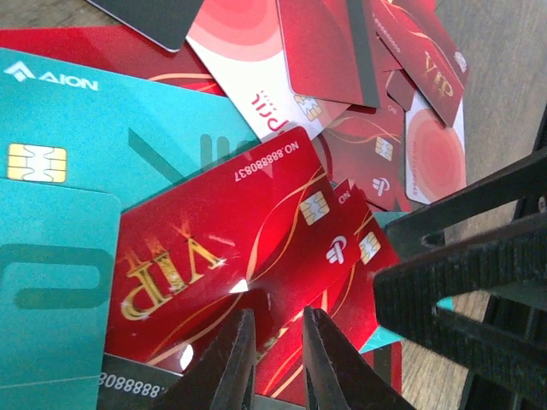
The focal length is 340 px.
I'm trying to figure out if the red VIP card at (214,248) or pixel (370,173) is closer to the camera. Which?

the red VIP card at (214,248)

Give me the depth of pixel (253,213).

10.4 cm

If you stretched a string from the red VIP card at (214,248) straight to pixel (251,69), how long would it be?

6.2 cm

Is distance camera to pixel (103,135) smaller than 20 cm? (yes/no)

yes

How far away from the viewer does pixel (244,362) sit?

7.5 cm

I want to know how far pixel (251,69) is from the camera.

11.3 cm

